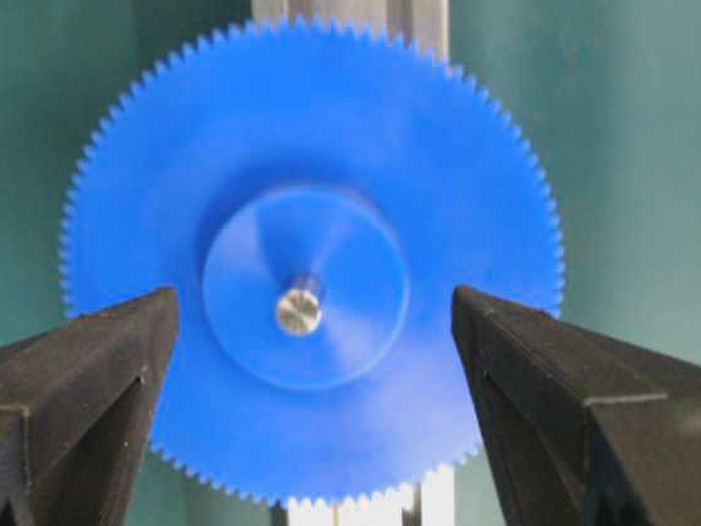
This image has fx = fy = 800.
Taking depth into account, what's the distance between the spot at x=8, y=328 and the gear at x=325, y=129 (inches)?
6.1 in or so.
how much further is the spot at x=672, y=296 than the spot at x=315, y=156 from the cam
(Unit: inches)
by 2.5 in
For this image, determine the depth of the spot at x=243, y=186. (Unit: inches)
Depth: 9.1 in.
